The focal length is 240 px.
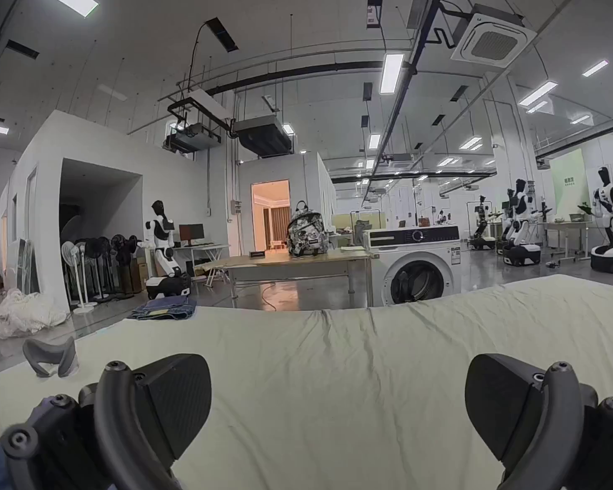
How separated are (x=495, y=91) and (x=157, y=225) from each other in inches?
343.59

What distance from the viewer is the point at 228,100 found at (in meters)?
5.45

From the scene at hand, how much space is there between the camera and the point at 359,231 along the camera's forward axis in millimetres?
5971

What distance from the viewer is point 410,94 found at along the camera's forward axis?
6.14 meters

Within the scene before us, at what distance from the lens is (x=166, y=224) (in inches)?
131.65

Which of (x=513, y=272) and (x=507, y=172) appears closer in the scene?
(x=513, y=272)

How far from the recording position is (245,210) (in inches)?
261.55

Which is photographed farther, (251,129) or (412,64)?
(251,129)

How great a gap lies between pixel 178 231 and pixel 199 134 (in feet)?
7.66

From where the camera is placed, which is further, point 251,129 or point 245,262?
point 251,129

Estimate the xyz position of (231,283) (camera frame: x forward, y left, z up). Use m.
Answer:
(1.498, 0.489, -0.248)

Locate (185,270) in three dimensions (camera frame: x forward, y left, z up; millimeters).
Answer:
(5202, 2874, -601)

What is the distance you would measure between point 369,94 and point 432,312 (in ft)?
25.41

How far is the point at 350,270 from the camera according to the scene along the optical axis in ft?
4.50

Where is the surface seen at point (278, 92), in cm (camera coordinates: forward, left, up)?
(608.2, 93.7, 447.7)

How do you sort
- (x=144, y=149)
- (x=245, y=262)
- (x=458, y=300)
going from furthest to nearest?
(x=144, y=149)
(x=245, y=262)
(x=458, y=300)

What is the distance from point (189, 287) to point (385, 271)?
3246 mm

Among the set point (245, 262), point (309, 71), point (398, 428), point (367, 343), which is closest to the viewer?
point (398, 428)

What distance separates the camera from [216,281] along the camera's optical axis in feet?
15.71

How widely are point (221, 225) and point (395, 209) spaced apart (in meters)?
5.23

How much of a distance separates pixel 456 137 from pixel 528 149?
2688 mm

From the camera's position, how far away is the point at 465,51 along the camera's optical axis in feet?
6.66

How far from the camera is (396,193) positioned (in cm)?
716.0
